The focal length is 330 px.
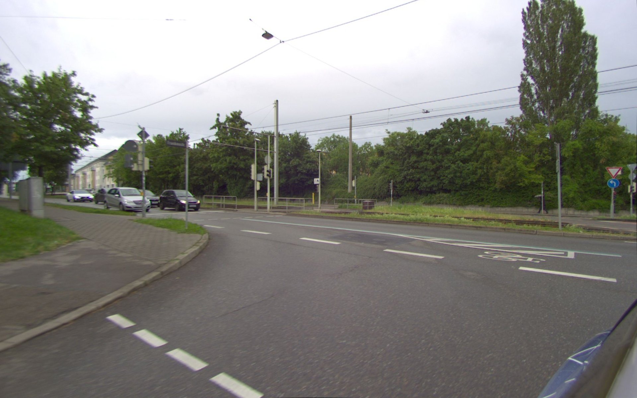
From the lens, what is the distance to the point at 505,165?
34.2m

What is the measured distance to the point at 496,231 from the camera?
12.2 metres

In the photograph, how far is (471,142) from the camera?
37.1 metres

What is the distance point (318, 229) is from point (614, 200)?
33439mm

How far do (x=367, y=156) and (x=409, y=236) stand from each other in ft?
158

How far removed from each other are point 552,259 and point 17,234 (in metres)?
11.9

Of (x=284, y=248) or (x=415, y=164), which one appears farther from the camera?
(x=415, y=164)

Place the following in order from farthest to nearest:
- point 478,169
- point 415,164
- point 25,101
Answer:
point 415,164
point 478,169
point 25,101

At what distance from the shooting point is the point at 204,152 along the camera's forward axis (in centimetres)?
4484

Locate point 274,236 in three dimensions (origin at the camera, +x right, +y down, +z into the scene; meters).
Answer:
(-1.28, 1.28, 10.60)

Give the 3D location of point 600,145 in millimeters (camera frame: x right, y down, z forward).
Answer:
(27449, -4603, 31552)

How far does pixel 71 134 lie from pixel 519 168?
40550 millimetres

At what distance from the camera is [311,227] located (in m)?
13.2

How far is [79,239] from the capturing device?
8.45 m

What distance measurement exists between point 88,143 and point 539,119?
47007 mm

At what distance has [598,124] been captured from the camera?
30.8 meters

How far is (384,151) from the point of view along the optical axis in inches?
1971

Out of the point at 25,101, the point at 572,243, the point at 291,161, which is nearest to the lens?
the point at 572,243

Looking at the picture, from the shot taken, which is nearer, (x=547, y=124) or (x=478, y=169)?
(x=547, y=124)

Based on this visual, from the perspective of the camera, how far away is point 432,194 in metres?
39.4

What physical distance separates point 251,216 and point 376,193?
2829 cm

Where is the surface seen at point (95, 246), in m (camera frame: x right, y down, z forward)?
(-4.96, 1.13, 7.48)
